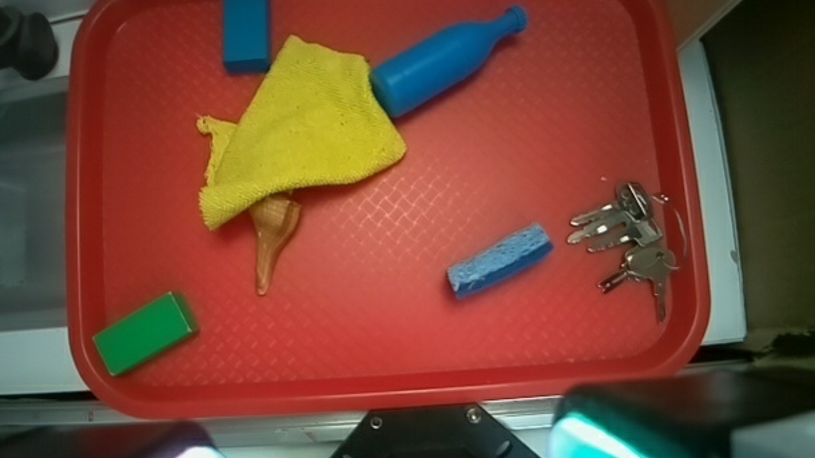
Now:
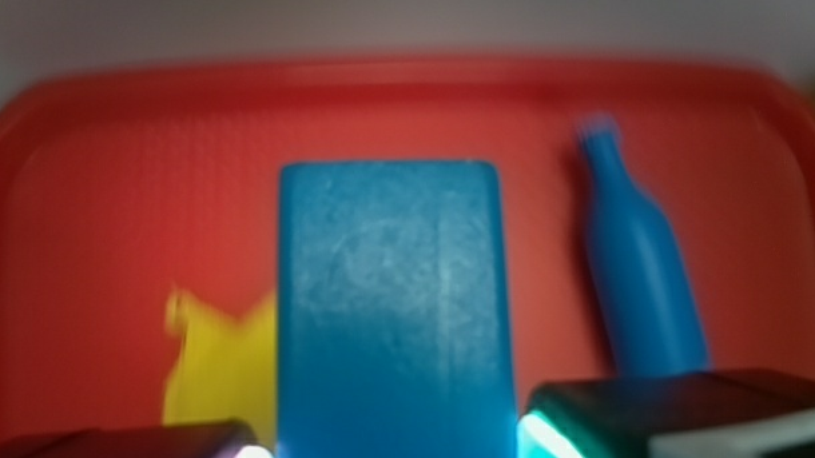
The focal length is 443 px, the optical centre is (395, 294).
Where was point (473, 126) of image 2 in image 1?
out of view
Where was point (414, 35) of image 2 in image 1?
out of view
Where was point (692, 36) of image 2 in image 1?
out of view
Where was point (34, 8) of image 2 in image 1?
out of view
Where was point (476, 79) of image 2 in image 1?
out of view
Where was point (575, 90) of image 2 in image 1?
out of view
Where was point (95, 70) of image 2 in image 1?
out of view
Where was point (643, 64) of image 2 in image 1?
out of view
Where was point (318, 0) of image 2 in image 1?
out of view
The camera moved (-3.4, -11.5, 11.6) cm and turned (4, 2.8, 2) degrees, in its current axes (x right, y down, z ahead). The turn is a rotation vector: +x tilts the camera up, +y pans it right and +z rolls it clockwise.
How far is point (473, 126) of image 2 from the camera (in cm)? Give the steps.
Match in image 1: out of view, so can't triangulate
Depth by eye ≈ 19.2 cm
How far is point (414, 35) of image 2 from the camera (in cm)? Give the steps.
Match in image 1: out of view, so can't triangulate
Depth by eye ≈ 19.5 cm
